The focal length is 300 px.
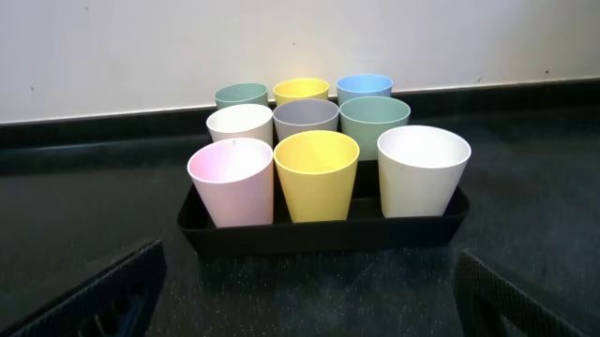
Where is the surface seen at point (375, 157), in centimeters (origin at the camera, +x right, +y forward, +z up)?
(9.2, 34.7, 1.3)

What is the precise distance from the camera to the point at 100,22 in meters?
0.448

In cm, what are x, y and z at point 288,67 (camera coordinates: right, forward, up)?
(-1.0, 48.3, 16.2)

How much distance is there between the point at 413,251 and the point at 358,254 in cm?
5.3

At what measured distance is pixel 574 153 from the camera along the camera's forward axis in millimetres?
422

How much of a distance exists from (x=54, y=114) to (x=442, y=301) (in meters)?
0.630

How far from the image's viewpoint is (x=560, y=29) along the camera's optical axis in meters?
0.460

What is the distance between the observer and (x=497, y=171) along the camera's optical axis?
1.290 ft

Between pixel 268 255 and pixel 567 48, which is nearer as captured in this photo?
pixel 268 255

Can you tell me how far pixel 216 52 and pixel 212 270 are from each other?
33.7cm

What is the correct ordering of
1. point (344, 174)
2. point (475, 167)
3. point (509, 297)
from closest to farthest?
point (509, 297) < point (344, 174) < point (475, 167)

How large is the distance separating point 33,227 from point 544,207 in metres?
0.581

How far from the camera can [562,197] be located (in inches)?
13.52

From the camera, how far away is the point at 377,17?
0.450 meters

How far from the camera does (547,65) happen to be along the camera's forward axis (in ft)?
1.586

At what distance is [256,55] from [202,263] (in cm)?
32.6

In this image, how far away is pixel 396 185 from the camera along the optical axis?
0.911 ft

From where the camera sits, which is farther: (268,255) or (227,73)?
(227,73)

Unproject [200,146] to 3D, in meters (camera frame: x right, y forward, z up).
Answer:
(-0.153, 0.490, 0.037)

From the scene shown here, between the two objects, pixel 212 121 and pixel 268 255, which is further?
pixel 212 121

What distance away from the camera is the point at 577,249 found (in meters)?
0.282

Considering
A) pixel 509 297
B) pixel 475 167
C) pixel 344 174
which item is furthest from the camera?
pixel 475 167

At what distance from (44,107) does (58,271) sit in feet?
1.157
